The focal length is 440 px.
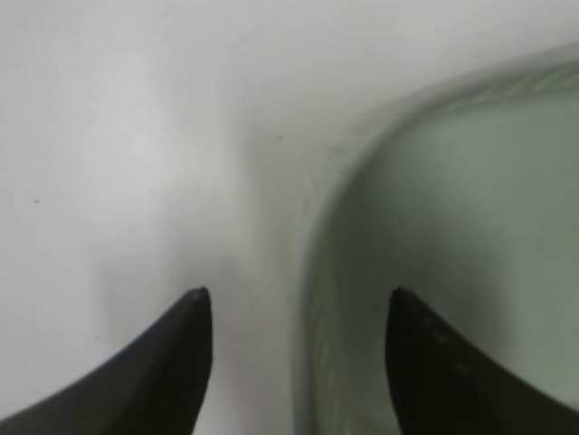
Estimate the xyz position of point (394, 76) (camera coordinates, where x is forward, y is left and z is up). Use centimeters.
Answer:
(13.2, -3.1, 3.7)

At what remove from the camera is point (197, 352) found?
104 millimetres

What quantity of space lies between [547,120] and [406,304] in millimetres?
82

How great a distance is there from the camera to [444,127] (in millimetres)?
142

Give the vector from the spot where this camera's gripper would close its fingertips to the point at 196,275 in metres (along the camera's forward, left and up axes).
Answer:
(0.019, 0.031, 0.009)

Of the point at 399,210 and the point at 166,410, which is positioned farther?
the point at 399,210

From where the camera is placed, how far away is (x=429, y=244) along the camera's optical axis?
0.439 feet

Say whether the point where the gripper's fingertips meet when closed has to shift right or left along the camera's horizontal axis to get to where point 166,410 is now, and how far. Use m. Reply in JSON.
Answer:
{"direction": "left", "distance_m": 0.025}

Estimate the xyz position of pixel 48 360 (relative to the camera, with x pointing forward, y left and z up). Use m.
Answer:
(0.139, 0.075, -0.049)

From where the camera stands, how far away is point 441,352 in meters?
0.086

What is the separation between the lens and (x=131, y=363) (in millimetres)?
81

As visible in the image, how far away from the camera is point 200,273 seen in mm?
139

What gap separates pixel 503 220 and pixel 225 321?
0.299 feet

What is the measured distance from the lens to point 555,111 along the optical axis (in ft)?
0.463

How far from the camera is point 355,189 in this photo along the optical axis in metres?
0.129

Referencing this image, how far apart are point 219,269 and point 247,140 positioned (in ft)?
0.135

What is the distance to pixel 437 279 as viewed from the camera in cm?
13.6

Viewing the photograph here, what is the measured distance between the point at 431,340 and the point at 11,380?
12.9 centimetres

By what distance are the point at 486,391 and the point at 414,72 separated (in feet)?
0.300

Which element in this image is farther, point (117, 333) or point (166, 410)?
point (117, 333)

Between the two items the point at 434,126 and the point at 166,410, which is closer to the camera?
the point at 166,410

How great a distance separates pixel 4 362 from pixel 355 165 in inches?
4.85

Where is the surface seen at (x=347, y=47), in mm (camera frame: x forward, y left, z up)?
(128, -17, 44)

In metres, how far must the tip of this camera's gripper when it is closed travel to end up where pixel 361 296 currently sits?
0.024
